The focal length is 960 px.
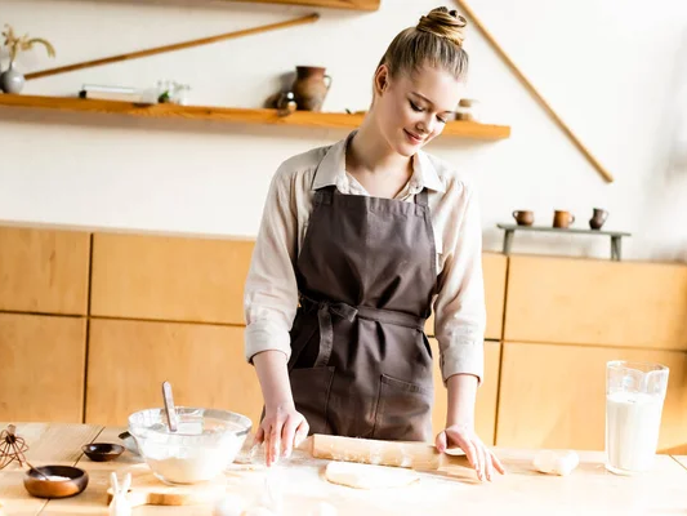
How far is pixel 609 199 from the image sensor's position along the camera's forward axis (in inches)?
155

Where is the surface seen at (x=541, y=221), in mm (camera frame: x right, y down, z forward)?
(811, -150, 3927)

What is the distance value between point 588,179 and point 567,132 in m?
0.21

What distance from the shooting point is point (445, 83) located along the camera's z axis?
1.80m

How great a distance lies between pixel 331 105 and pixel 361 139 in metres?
1.89

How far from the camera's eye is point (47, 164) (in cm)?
386

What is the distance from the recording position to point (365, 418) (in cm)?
202

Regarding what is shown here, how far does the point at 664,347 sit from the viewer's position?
3.59 meters

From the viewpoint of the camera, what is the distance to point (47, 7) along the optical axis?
12.5 ft

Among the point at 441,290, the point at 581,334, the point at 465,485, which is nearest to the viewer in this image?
the point at 465,485

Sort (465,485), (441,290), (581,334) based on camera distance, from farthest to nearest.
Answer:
(581,334) > (441,290) > (465,485)

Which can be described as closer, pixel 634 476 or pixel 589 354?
pixel 634 476

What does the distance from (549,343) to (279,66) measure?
1.52 metres

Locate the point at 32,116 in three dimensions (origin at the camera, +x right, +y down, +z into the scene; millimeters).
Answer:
(-1233, -560, 3839)

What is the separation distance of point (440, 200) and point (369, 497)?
70 centimetres

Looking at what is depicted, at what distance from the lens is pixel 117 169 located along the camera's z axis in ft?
12.7

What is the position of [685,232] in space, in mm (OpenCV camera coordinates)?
(1403, -103, 3941)

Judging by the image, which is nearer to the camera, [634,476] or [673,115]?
[634,476]

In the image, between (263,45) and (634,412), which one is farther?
(263,45)

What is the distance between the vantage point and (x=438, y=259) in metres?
2.01

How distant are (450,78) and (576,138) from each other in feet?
7.24

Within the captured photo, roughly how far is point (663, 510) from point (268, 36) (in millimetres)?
2735

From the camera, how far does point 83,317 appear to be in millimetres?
3531
